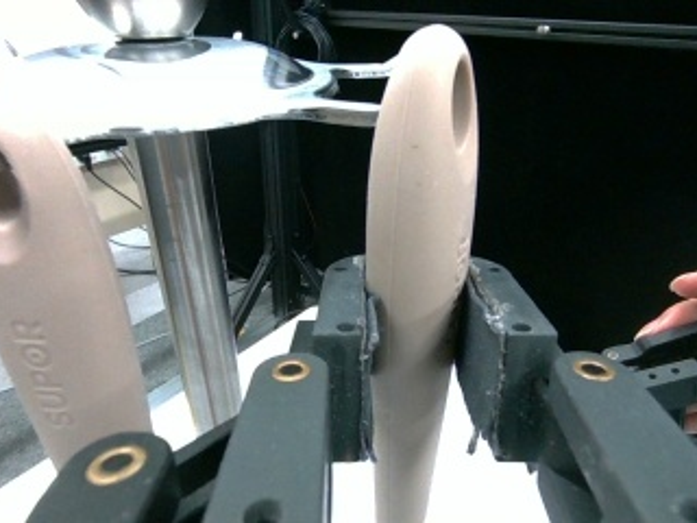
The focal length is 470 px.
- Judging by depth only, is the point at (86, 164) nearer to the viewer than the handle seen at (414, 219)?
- nope
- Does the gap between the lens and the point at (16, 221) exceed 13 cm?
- nope
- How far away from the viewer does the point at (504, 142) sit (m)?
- Around 1.079 m.
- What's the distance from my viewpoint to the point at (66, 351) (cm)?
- I'd say 7.8 cm.
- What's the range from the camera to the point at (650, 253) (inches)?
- Depth: 39.0 in.
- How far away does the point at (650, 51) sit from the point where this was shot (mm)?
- The point at (650, 51) sits about 860 mm away.
